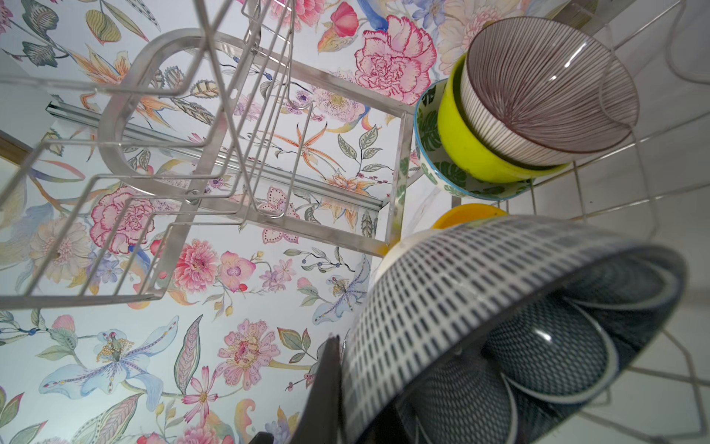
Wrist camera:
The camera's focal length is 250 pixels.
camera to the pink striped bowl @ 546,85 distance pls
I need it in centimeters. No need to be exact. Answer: about 20cm
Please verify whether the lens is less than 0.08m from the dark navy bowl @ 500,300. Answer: yep
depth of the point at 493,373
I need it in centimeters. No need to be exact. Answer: about 12cm
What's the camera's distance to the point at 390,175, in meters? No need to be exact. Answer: about 0.68m
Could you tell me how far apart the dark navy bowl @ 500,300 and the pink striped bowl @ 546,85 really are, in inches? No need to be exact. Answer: about 9in
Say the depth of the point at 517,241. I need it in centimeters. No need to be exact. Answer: about 6cm
